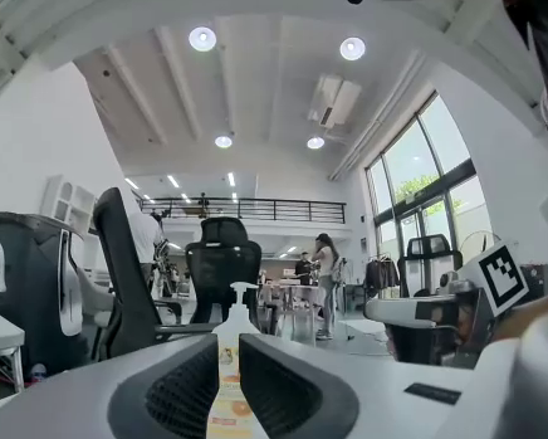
**Question:** From the camera's point of view, is the bottle or pixel (x=365, y=157) farther away?
**Answer:** Pixel (x=365, y=157).

**Question:** Pixel (x=196, y=87) closer than pixel (x=299, y=180)? Return a boolean.
**Answer:** True

